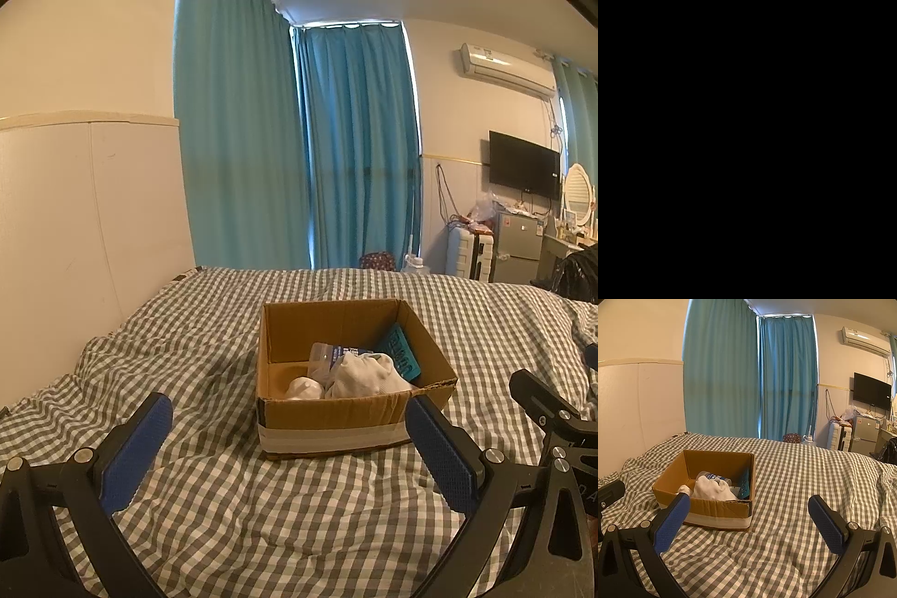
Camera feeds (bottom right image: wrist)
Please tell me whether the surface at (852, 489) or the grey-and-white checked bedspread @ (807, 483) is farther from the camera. The more distant is the grey-and-white checked bedspread @ (807, 483).
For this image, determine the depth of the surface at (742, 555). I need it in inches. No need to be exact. 9 in, roughly.
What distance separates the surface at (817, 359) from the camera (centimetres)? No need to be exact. It's about 169 cm away.
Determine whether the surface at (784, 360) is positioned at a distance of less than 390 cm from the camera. yep
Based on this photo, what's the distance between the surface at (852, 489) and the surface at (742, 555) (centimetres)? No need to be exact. Best guess: 34 cm.
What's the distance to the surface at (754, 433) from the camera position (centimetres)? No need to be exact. Close to 223 cm.
